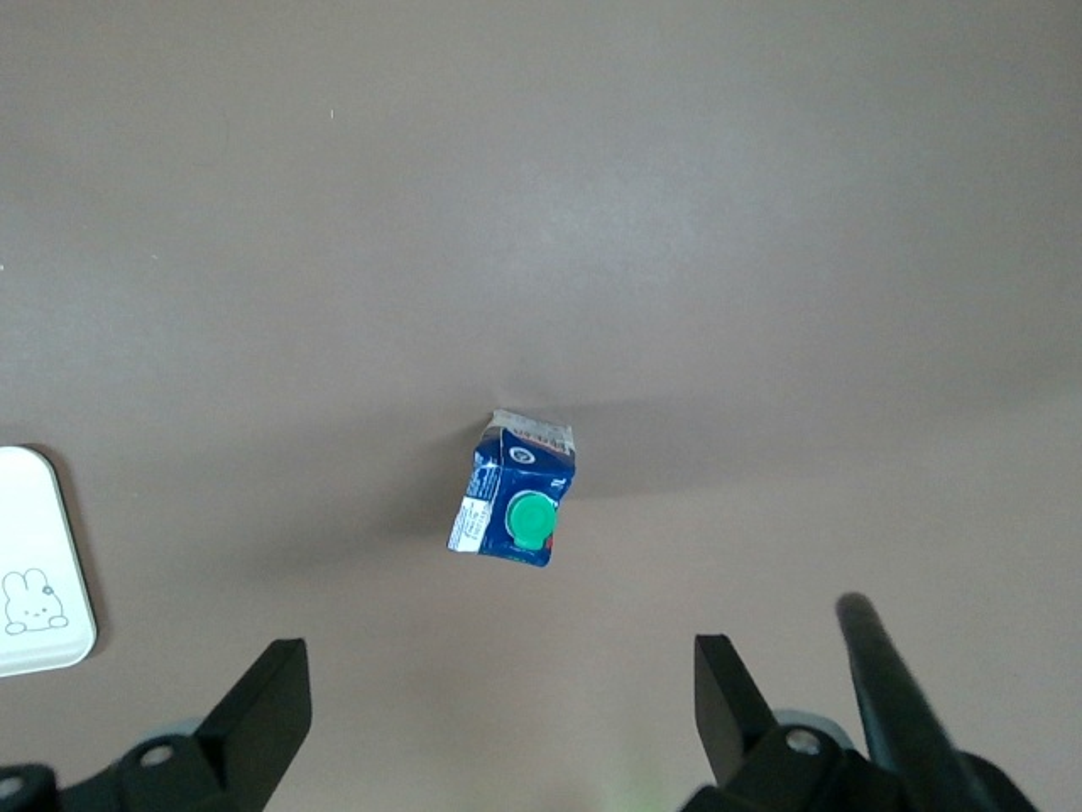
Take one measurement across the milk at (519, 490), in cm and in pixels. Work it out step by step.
True size ≈ 5.9 cm
Endpoints: (472, 477), (558, 502)
Apparent size = √((558 − 472)² + (502 − 477)²) = 90 px
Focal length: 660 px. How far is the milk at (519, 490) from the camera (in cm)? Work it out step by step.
Depth = focal length × true size ÷ apparent size = 660 × 5.9 ÷ 90 = 43.3 cm
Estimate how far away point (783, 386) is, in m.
0.621
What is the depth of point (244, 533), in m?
0.628
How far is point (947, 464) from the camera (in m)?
0.638
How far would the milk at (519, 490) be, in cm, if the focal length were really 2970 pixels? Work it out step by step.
Depth = focal length × true size ÷ apparent size = 2970 × 5.9 ÷ 90 = 194.7 cm
